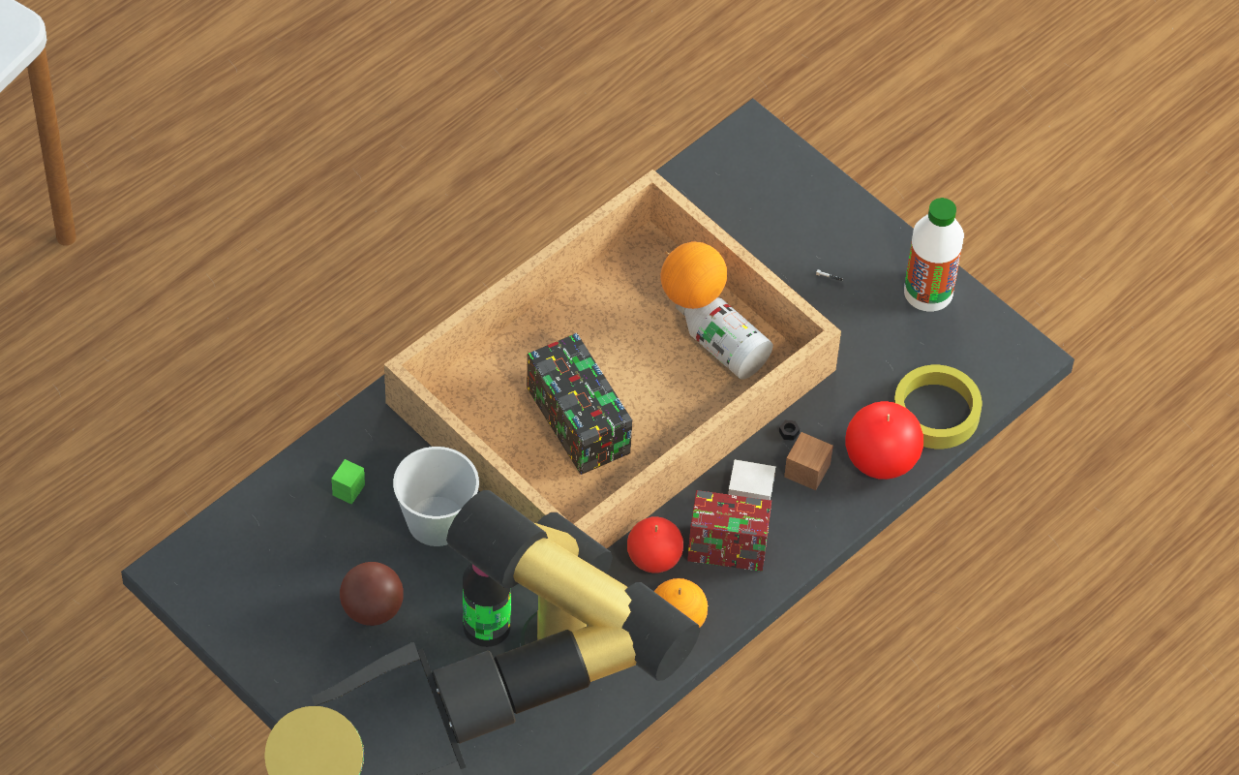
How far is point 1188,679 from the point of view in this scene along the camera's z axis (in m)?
4.70

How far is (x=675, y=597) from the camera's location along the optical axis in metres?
3.68

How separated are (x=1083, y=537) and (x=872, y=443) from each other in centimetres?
111.3

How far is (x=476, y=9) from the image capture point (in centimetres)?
531.8

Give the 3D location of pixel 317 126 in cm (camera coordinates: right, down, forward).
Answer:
(-44.4, -38.4, 518.2)

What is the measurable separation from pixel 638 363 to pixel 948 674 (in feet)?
3.21

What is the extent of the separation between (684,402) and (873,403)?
214 millimetres

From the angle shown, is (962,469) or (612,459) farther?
(962,469)

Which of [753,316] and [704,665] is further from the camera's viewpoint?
[753,316]

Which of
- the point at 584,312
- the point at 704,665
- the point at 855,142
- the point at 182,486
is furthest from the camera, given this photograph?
the point at 855,142

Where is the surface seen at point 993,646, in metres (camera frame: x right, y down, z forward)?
(0.501, 0.347, 4.717)

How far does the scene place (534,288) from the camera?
392.0 cm

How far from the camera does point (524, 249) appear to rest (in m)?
5.07

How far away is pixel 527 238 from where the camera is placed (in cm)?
507.7

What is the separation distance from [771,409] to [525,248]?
1271 mm

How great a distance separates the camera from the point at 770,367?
3909 millimetres

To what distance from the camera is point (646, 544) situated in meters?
3.72
